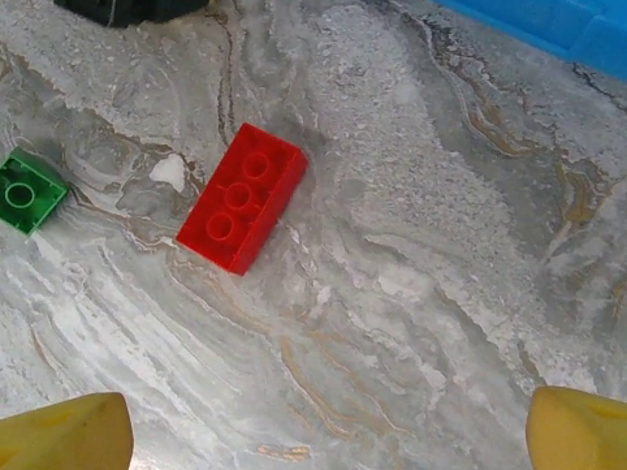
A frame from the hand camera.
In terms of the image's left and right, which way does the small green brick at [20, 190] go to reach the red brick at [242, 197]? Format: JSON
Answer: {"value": "right"}
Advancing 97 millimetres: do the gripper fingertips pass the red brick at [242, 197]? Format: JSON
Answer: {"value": false}
